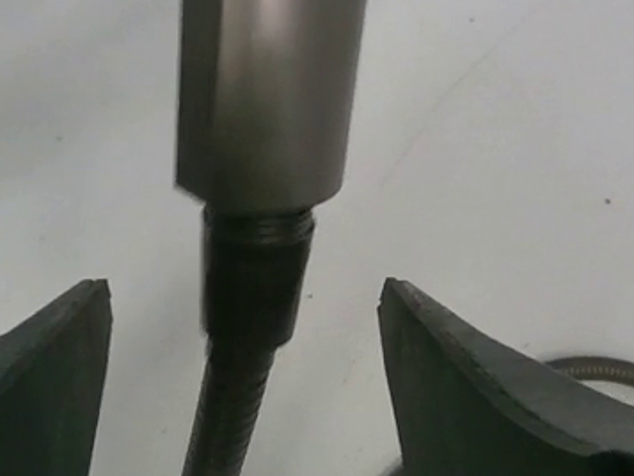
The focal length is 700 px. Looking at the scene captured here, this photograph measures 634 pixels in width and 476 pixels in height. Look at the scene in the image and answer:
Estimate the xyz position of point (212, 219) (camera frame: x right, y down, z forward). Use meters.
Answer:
(-0.020, -0.004, 0.131)

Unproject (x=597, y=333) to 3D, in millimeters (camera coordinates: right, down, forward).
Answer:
(163, 55, 424)

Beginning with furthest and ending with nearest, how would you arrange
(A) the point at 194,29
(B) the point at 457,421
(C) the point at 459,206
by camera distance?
1. (C) the point at 459,206
2. (A) the point at 194,29
3. (B) the point at 457,421

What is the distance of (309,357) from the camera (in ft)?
1.153

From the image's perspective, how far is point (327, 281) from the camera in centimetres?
37.1

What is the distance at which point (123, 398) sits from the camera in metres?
0.311

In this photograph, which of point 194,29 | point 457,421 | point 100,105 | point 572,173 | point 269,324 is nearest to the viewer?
point 457,421

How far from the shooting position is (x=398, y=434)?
121 mm

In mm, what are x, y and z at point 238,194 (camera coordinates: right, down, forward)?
(-14, -8, 123)

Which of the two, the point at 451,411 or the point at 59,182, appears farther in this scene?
the point at 59,182

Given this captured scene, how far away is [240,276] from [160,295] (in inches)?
8.33

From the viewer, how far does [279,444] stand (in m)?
0.331

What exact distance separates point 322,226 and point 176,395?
0.121 m

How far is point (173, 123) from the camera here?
1.210ft

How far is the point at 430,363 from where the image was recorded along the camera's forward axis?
0.100 metres

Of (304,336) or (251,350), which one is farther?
(304,336)

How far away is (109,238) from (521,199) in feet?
0.822

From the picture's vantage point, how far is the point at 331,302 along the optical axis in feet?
1.206

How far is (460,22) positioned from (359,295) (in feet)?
0.708

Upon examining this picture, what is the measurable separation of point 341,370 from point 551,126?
22.9 centimetres

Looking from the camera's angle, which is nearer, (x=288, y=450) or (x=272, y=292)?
(x=272, y=292)

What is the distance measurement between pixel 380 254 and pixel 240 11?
286 mm

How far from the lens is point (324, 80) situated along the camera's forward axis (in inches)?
4.60
